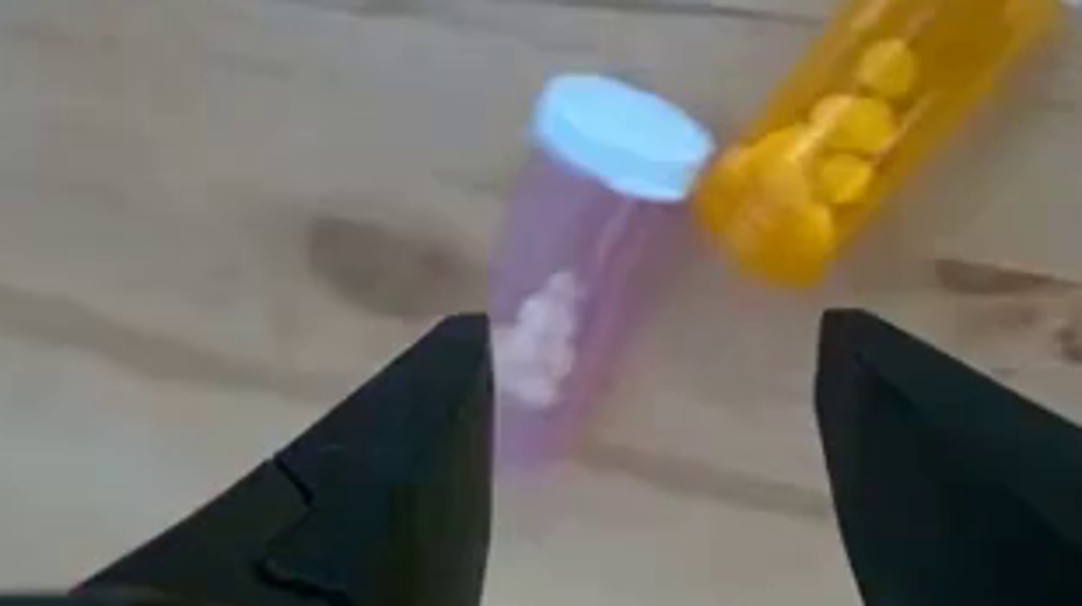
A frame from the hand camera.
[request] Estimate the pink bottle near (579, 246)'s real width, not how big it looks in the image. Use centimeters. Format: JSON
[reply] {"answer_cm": 2.8}
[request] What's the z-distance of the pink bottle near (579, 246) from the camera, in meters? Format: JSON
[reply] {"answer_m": 0.196}
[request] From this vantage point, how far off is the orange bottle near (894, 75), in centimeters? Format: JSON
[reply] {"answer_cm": 16.1}
